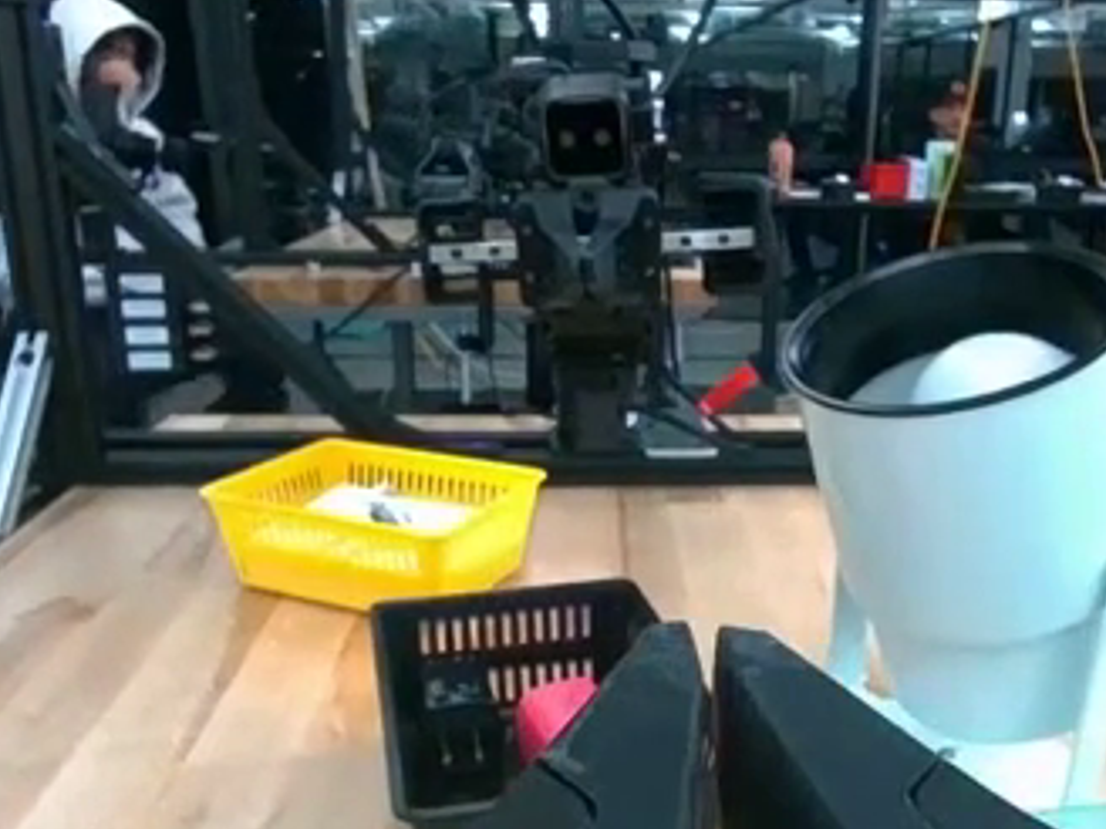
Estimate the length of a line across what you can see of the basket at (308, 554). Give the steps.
Physical size ≈ 16.8 cm
Edge pixels: (208, 503), (525, 550)
Size in the image = √((525 − 208)² + (550 − 503)²) = 320 px
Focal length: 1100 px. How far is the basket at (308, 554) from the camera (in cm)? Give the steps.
Depth = focal length × physical size / size in the image = 1100 × 16.8 / 320 = 57.8 cm
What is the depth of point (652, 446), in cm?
77.3
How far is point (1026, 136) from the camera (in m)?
3.802
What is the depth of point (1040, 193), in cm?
340.3
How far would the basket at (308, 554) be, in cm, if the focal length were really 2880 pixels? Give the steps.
Depth = focal length × physical size / size in the image = 2880 × 16.8 / 320 = 151.2 cm
